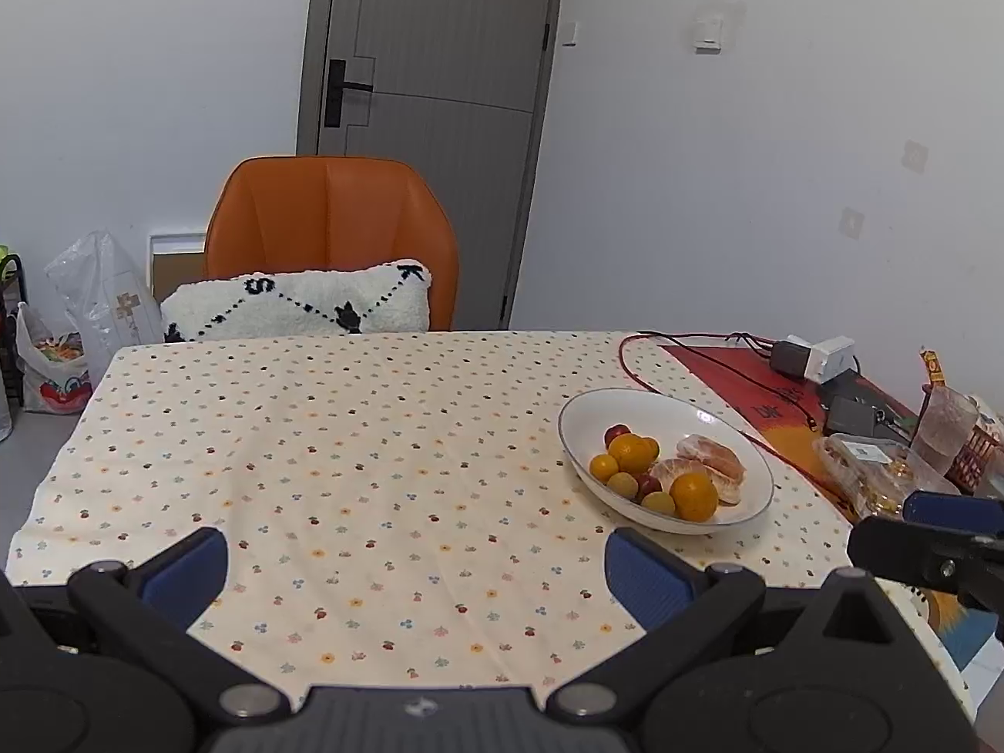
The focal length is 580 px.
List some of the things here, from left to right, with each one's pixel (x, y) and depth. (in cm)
white plastic bag: [51, 385], 163.3 cm
white plastic bag: [112, 308], 156.8 cm
orange leather chair: [290, 213], 100.0 cm
white fluffy cushion: [391, 297], 100.4 cm
white bowl: [582, 422], 51.1 cm
orange fruit: [602, 466], 45.2 cm
orange fruit: [622, 483], 43.2 cm
orange fruit: [636, 456], 45.8 cm
orange fruit: [695, 497], 40.8 cm
white power adapter: [829, 358], 68.5 cm
clear plastic food container: [877, 475], 43.2 cm

